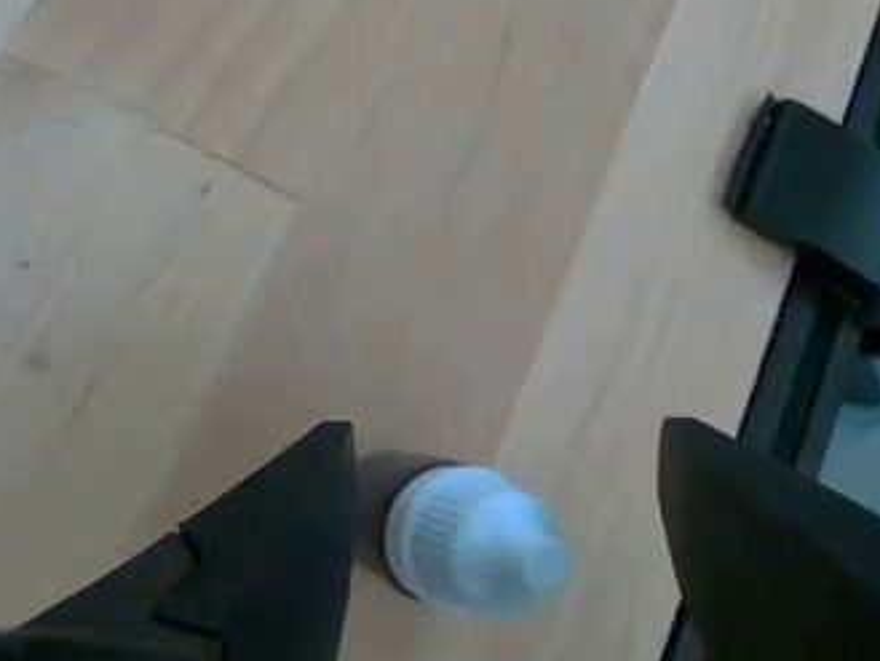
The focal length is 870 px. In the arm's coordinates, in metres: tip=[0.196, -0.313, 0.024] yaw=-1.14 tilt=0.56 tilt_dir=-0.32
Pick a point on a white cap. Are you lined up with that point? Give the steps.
White cap: pixel (477, 555)
Going straight down, the gripper lands at: (414, 428)
Gap right in the image ≈ -0.004 m
Gap up in the image ≈ -0.013 m
Image right, in the arm's axes = (cos(yaw), sin(yaw)) = (cos(-1.14), sin(-1.14)) = (0.418, -0.909)
Image up, in the arm's axes = (-sin(yaw), cos(yaw)) = (0.909, 0.418)
Move = gap right × image right + gap up × image up = -0.004 × (0.418, -0.909) + (-0.013) × (0.909, 0.418) = (-0.013, -0.002) m
Target = tip + move = (0.196, -0.313) + (-0.013, -0.002) = (0.183, -0.315) m
Distance to move = √((-0.013)² + (-0.002)²) = 0.013 m
Lined up (within 0.02 m)? 0.013 < 0.02, so yes
